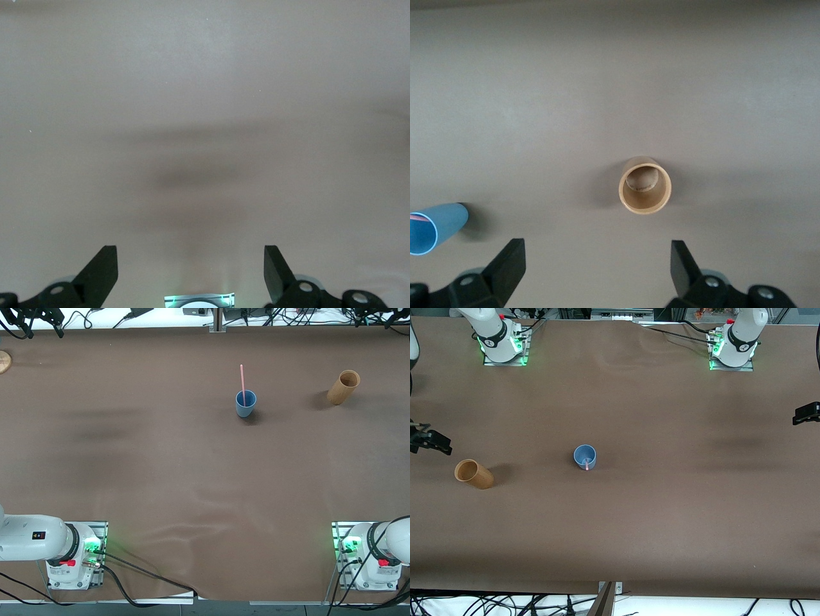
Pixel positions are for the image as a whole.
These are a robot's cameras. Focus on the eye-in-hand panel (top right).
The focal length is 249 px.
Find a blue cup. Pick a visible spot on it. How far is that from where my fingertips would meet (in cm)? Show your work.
Where the fingertips would meet: pixel (600, 245), depth ≈ 16.4 cm
Blue cup: pixel (436, 228), depth ≈ 43.5 cm
Forward = object depth - fingertip depth = 43.5 - 16.4 = 27.1 cm
Right of the fingertips ≈ -30.8 cm
Down from the fingertips ≈ 7.0 cm
Total distance = √(forward² + right² + down²) = √(27.1² + (-30.8)² + 7.0²) = 41.6 cm
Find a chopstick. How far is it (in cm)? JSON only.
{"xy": [416, 218], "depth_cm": 46.3}
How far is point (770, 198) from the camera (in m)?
0.497
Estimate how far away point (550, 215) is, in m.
0.524
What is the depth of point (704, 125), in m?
0.491
